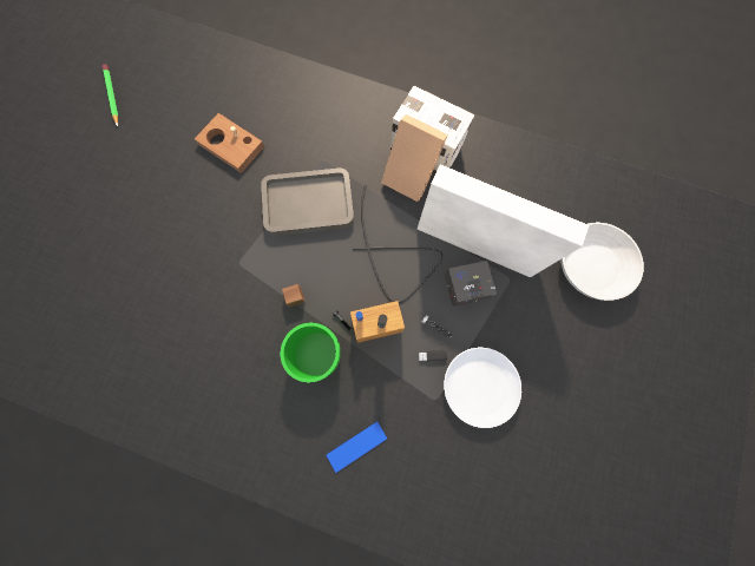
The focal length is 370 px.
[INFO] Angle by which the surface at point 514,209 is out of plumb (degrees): 90°
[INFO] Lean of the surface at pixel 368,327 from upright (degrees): 89°
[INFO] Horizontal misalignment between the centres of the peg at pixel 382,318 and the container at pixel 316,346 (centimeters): 11.0 cm
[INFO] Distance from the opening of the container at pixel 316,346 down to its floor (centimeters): 6.2 cm
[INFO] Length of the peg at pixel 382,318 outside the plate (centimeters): 5.8 cm
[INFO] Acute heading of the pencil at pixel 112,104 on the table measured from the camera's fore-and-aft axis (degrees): 22°
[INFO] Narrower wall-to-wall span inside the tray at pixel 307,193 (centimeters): 8.7 cm
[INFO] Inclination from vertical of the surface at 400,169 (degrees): 27°
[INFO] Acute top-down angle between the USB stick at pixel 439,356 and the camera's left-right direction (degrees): 3°
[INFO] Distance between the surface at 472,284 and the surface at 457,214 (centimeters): 11.9 cm
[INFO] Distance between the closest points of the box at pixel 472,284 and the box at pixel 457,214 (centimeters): 1.7 cm
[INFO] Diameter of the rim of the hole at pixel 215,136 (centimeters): 3.3 cm
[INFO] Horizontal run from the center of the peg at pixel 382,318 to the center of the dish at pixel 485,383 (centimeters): 17.8 cm
